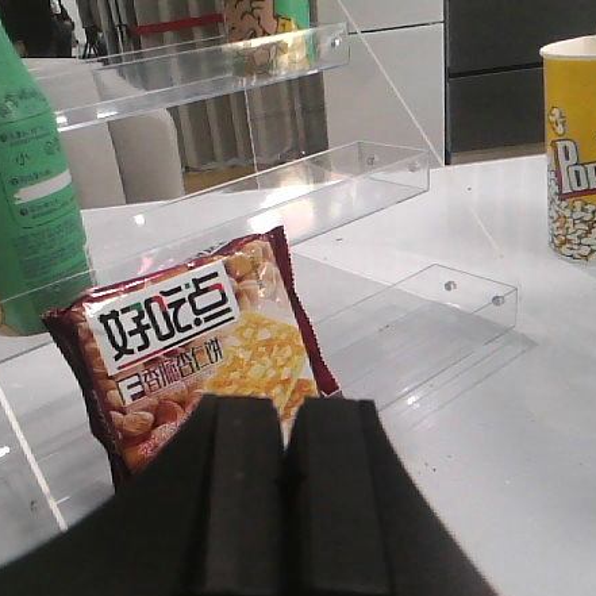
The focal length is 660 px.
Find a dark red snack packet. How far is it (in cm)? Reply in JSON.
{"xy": [216, 323], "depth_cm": 35.6}
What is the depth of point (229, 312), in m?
0.361
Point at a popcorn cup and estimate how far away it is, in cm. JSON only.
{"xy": [592, 158], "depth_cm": 53.7}
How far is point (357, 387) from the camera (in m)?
0.453
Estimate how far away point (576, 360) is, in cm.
45.2
